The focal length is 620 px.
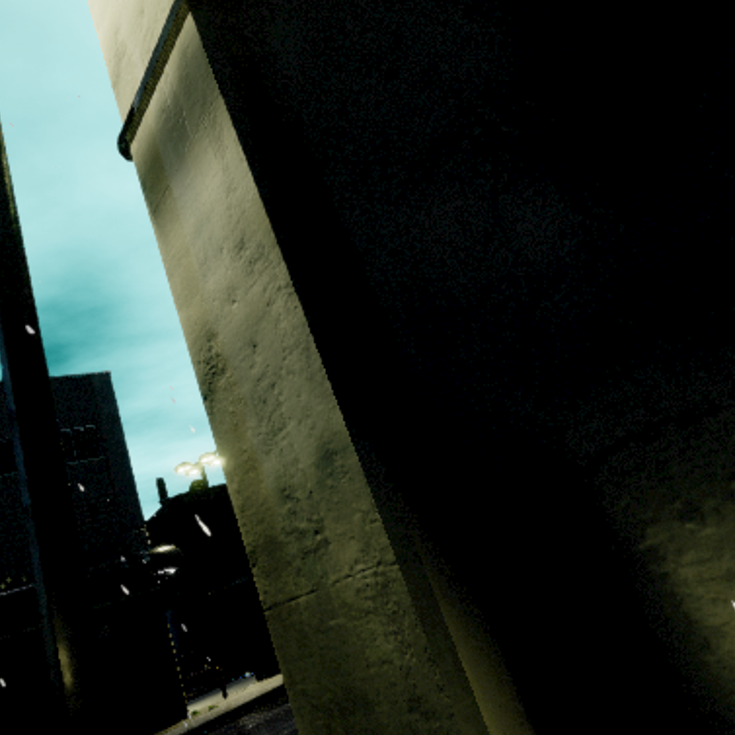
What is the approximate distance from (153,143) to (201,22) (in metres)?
0.68

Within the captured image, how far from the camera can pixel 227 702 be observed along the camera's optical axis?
2494 centimetres

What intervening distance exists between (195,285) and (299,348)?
2.76 feet

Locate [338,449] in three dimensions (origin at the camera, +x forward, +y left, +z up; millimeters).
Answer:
(2125, 108, -266)

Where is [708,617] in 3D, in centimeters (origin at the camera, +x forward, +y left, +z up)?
(151, -76, -55)

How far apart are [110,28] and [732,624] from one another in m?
3.88

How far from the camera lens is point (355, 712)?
2.19m

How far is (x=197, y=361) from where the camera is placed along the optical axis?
2.85m

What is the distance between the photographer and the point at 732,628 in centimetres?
148

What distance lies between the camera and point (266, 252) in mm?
2346

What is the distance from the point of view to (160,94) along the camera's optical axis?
2.93 m

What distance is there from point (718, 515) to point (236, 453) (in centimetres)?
178

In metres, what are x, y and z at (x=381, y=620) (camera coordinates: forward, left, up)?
(2.04, -0.03, -0.78)

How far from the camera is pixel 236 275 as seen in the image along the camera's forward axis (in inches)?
99.4

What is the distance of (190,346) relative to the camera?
2899 millimetres

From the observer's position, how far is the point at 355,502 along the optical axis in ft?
6.83

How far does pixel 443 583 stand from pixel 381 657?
34 cm

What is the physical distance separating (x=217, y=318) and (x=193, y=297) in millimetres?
240
